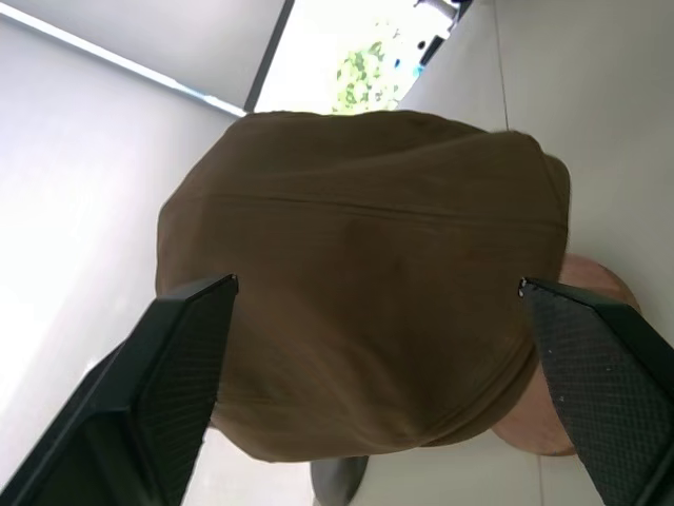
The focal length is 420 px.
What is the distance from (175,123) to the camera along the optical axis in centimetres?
88.4

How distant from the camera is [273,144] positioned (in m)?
0.16

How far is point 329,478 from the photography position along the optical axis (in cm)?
52.5

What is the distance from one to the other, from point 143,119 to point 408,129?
84.5 cm

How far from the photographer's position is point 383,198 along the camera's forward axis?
0.467 feet

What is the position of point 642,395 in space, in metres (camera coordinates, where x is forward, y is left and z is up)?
(0.064, -0.048, -0.022)

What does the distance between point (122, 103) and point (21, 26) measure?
0.741ft

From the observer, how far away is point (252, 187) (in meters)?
0.15

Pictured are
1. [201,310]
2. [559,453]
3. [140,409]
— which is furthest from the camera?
[559,453]

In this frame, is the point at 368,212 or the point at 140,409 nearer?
the point at 140,409

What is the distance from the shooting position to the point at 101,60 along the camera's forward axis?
0.85 metres

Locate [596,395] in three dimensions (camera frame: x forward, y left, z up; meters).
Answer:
(0.075, -0.048, -0.026)

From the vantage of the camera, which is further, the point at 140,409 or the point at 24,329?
the point at 24,329

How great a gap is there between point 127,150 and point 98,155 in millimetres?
55

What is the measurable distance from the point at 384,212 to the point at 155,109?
888 mm

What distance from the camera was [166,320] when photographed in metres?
0.07

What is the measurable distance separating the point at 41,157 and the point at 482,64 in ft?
2.54

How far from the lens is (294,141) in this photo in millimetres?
161

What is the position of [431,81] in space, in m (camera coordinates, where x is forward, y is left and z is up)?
(0.699, -0.160, 0.295)

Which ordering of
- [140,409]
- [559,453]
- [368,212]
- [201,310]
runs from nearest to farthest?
[140,409], [201,310], [368,212], [559,453]

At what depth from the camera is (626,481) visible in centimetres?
6.8

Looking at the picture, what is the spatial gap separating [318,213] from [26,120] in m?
0.88

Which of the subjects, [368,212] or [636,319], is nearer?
[636,319]
